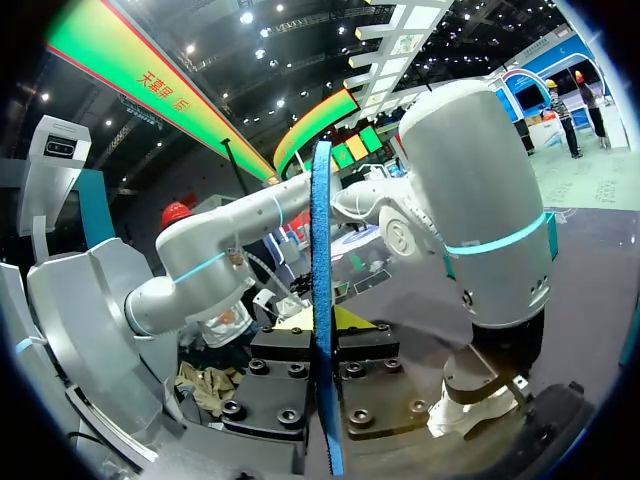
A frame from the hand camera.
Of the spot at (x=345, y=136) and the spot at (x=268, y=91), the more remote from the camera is the spot at (x=345, y=136).
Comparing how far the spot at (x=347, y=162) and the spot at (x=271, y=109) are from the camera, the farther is the spot at (x=347, y=162).
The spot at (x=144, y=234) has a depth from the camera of 18.0 ft.
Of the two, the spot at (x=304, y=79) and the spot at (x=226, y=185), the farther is the spot at (x=226, y=185).
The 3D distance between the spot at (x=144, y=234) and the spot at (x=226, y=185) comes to 12.0 ft.
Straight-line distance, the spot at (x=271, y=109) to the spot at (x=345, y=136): 10.2 ft.
